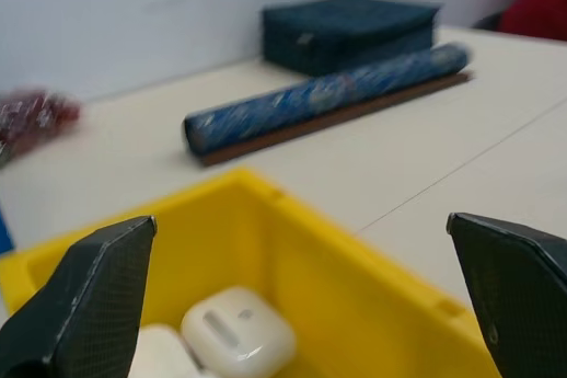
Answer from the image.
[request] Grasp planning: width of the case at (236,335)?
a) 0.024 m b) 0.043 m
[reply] b
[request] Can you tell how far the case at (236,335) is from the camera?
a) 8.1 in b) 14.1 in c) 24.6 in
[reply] a
